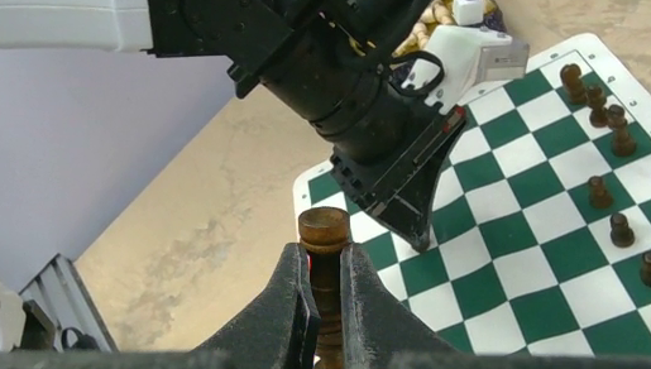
<question>depth of pixel (484, 62)
Give it in centimetres. Number only.</question>
<answer>36.0</answer>
<question>Which is the more distant of pixel (87, 254) and pixel (472, 75)?</question>
<answer>pixel (87, 254)</answer>
<question>What depth does the camera see pixel (555, 345) at (centimetres)? Number only.</question>
<answer>36.1</answer>
<question>distance from camera to pixel (644, 243) (centimetres)? Number only.</question>
<answer>37.3</answer>
